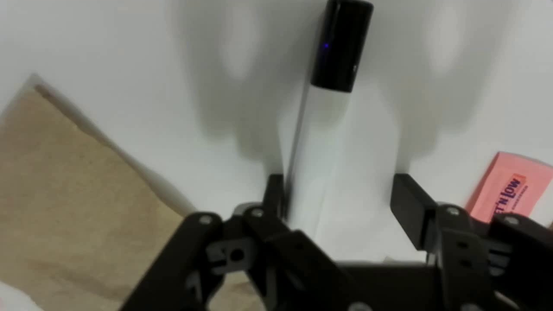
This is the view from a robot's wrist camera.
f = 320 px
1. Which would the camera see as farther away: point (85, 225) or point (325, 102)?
point (85, 225)
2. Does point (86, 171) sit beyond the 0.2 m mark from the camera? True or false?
false
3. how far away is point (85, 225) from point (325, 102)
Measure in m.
0.134 m
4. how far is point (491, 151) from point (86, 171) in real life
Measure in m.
0.197 m
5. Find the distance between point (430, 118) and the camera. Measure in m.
0.150 m
